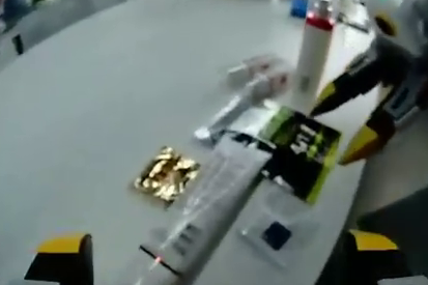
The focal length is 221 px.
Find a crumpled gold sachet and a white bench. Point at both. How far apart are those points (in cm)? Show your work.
Crumpled gold sachet: at (166, 174), depth: about 23.6 cm
White bench: at (97, 95), depth: about 34.8 cm
Offset across the image: about 19.5 cm
Depth offset = 34.8 - 23.6 = 11.2 cm
Distance = sqrt(offset across the image^2 + depth offset^2) = sqrt(19.5^2 + 11.2^2) = 22.5 cm
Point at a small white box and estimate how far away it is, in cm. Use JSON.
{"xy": [252, 68], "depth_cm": 33.5}
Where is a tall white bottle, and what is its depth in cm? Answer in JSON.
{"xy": [312, 43], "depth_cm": 24.3}
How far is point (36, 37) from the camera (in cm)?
79.3
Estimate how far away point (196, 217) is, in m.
0.176
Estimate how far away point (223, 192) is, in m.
0.195
